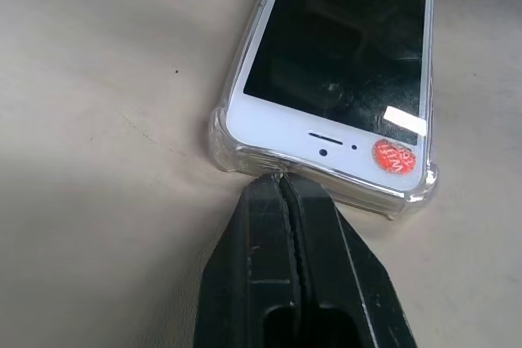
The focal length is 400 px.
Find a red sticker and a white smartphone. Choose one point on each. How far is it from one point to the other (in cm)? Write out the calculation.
Red sticker: pixel (394, 157), depth ~ 10.3 cm
White smartphone: pixel (332, 92), depth ~ 11.1 cm
Gap in the image plane ~ 2.4 cm
Depth gap = 11.1 - 10.3 = 0.8 cm
Straight-line distance = sqrt(gap in the image plane**2 + depth gap**2) = sqrt(2.4**2 + 0.8**2) = 2.5 cm
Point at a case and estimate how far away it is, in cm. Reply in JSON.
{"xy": [232, 155], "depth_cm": 10.0}
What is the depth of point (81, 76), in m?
0.111
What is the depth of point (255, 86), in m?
0.107
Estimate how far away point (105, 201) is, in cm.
9.6
